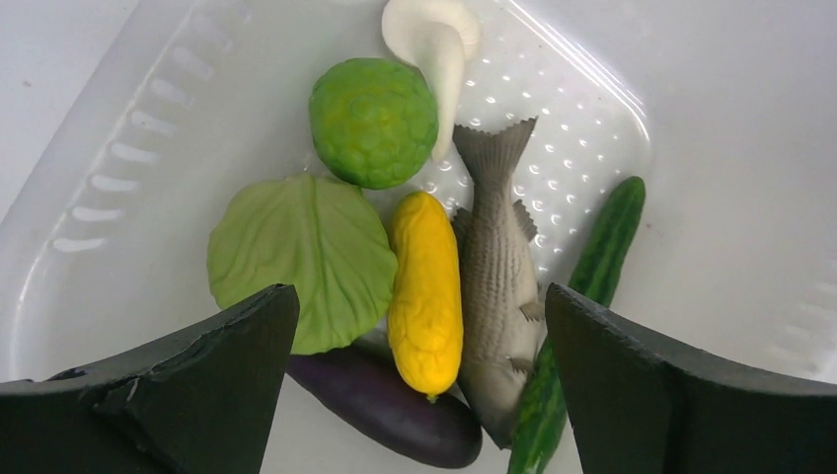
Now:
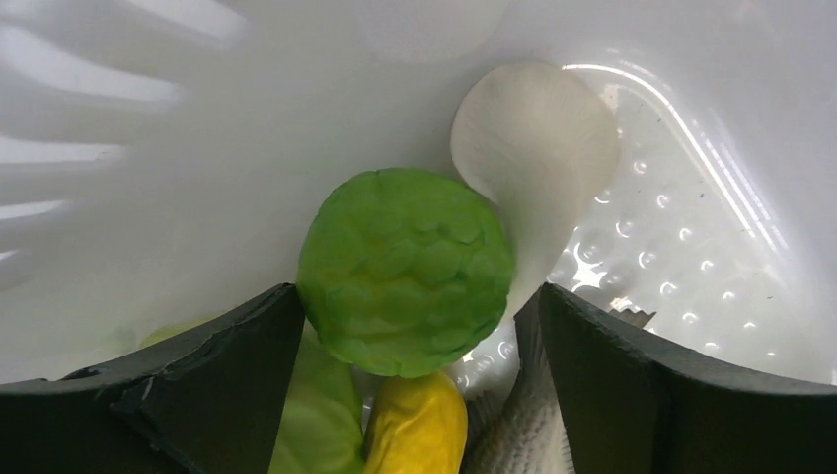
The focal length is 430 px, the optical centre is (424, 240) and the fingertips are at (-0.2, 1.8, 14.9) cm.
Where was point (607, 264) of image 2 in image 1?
[505, 103]
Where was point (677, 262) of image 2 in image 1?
[544, 92]
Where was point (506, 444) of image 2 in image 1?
[482, 232]
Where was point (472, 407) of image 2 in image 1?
[453, 223]
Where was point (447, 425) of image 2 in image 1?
[440, 215]
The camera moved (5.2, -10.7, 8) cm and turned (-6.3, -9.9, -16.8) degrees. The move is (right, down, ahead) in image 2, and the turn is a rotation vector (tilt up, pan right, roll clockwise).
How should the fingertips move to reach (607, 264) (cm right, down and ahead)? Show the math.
Match in image 1: (505, 103)
Lens distortion: small
Without the rotation = (505, 103) rotated by (6.3, 9.9, 16.8) degrees = (638, 84)
Disparity in y = 84 − 264 = -180 px
Pixels from centre = 84 − 240 = -156 px
Depth = (focal length × move down − pixels from centre × move ahead) ÷ disparity = (430 × (-10.7) − (-156) × 8) ÷ (-180) = (-4601 − (-1248)) ÷ (-180) = -3353 ÷ (-180) = 18.6 cm
Right of the camera = (x − centre x) × depth ÷ focal length = (607 − 424) × 18.6 ÷ 430 = 7.9 cm
Down from the camera = (y − centre y) × depth ÷ focal length = (264 − 240) × 18.6 ÷ 430 = 1.0 cm
Offset = (right, down, depth) − fingertips = (7.9, 1.0, 18.6) − (-0.2, 1.8, 14.9) = (8.1, -0.8, 3.7) cm
Would the fingertips close on that exact spot? no
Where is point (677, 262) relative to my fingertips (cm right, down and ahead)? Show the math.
Match in image 1: (544, 92)
Lens distortion: small
Without the rotation = (544, 92) rotated by (6.3, 9.9, 16.8) degrees = (686, 82)
Disparity in y = 82 − 262 = -180 px
Pixels from centre = 82 − 240 = -158 px
Depth = (focal length × move down − pixels from centre × move ahead) ÷ disparity = (430 × (-10.7) − (-158) × 8) ÷ (-180) = (-4601 − (-1264)) ÷ (-180) = -3337 ÷ (-180) = 18.5 cm
Right of the camera ≈ 11.0 cm
Down from the camera ≈ 0.9 cm
Offset = (right, down, depth) − fingertips = (11.0, 0.9, 18.5) − (-0.2, 1.8, 14.9) = (11.2, -0.9, 3.6) cm
Would the fingertips close on that exact spot? no
